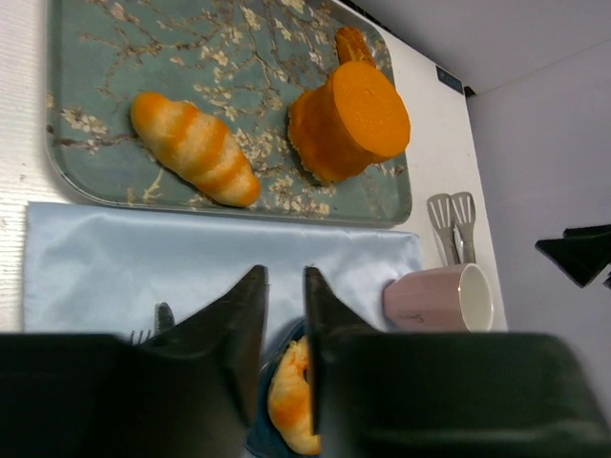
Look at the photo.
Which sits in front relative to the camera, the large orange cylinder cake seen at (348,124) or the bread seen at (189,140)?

the bread

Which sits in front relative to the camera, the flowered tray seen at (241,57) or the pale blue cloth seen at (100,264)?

the pale blue cloth

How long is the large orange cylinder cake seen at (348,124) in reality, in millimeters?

133 millimeters

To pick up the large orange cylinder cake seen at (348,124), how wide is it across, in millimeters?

93 millimeters

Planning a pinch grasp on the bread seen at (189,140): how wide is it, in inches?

2.3 inches

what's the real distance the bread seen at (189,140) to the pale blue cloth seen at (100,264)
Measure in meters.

0.117 meters

